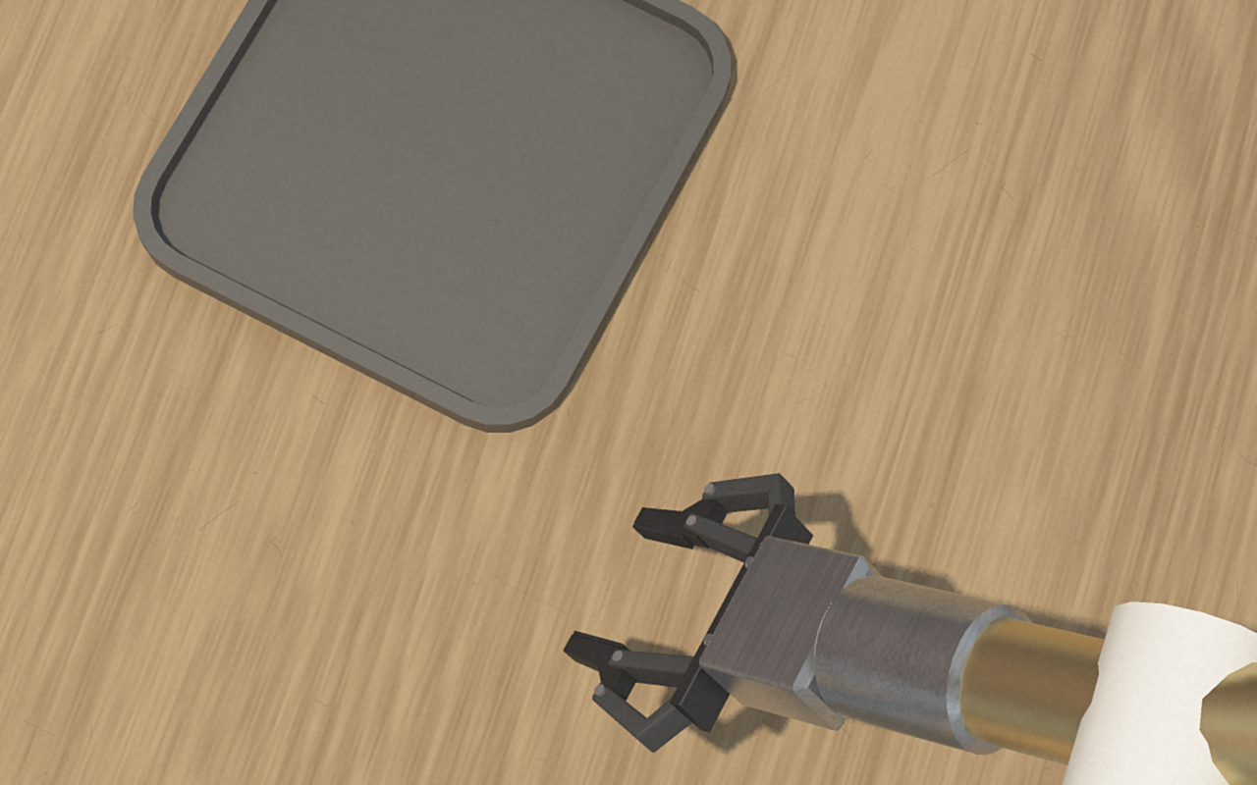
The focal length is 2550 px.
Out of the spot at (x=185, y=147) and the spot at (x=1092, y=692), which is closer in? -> I'd say the spot at (x=1092, y=692).
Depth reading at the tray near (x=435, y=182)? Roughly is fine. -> Estimated at 1145 mm.
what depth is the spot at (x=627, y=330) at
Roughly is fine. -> 1131 mm.
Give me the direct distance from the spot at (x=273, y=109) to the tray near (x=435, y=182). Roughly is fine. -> They're about 81 mm apart.
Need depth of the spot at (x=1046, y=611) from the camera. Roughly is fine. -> 1100 mm from the camera.
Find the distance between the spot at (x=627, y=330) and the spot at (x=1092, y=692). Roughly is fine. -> Around 361 mm.
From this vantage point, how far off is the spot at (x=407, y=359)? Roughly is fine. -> Close to 1122 mm.
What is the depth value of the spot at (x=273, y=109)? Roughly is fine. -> Looks like 1153 mm.
